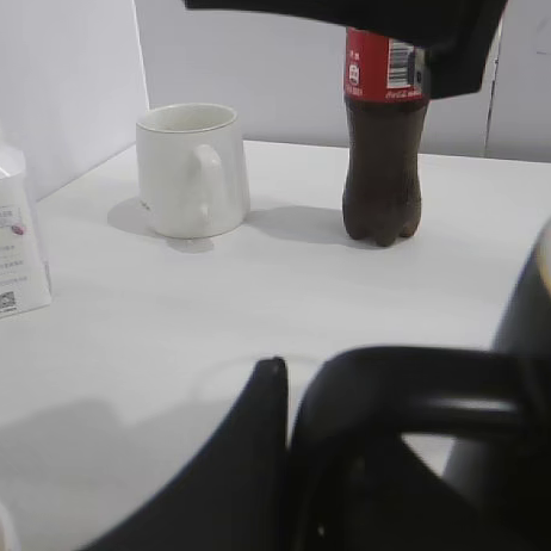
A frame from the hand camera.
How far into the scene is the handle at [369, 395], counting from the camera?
About 3.0 in.
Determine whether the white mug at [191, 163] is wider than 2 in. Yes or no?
Yes.
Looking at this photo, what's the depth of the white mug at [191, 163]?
About 17.4 in.
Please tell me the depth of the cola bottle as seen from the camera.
About 15.9 in.
